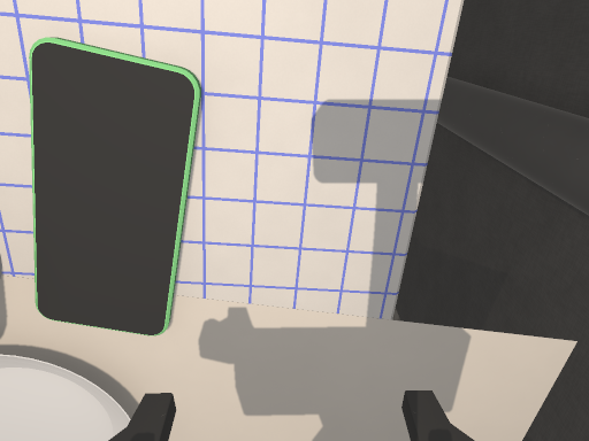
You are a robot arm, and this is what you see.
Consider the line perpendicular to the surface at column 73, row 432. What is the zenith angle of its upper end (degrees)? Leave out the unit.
0
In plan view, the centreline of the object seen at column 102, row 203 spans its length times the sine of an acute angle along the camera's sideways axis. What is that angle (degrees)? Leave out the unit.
17
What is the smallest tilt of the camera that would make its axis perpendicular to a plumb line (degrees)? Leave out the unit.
65
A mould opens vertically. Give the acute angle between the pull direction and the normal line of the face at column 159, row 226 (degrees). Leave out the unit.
0
